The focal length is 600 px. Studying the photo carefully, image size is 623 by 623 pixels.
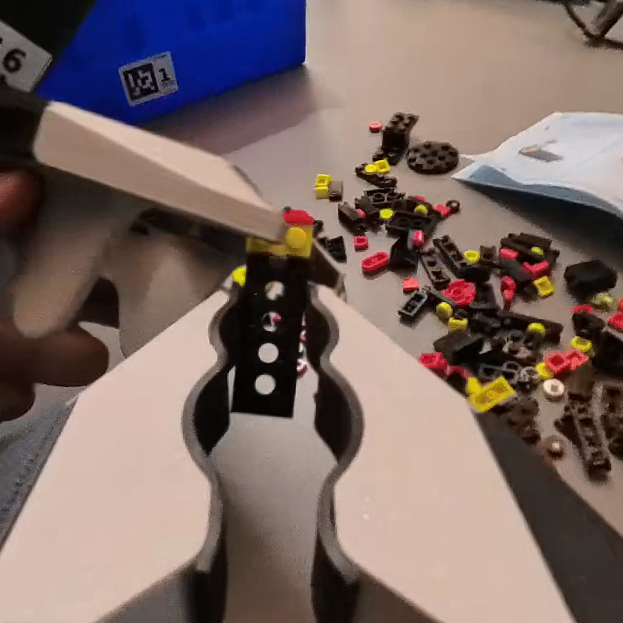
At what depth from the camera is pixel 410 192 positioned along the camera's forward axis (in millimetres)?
372

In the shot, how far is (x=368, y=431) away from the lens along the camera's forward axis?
90 millimetres

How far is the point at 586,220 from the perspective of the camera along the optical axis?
338mm

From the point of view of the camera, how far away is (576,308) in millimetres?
289

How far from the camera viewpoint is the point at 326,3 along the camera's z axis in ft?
1.967

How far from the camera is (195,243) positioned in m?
0.188

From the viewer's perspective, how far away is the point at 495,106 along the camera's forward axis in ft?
1.421

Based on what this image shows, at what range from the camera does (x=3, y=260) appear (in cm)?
18.4

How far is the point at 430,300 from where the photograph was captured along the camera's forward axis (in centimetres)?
30.0
